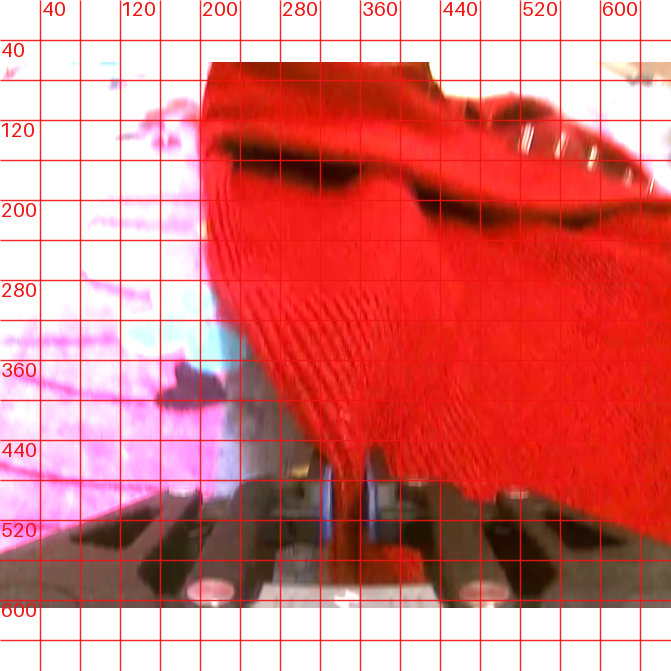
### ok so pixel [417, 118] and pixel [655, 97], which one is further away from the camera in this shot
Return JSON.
{"answer": "pixel [655, 97]"}

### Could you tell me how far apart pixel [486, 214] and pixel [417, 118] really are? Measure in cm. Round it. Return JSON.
{"answer_cm": 12}

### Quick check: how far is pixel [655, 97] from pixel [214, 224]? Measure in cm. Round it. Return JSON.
{"answer_cm": 168}

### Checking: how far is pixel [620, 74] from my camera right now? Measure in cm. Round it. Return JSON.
{"answer_cm": 169}

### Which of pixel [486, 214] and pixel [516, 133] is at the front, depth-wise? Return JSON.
{"answer": "pixel [486, 214]"}

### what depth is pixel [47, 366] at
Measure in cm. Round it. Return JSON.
{"answer_cm": 21}

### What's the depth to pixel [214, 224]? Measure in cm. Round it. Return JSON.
{"answer_cm": 28}

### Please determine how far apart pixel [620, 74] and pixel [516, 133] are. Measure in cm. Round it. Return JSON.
{"answer_cm": 202}

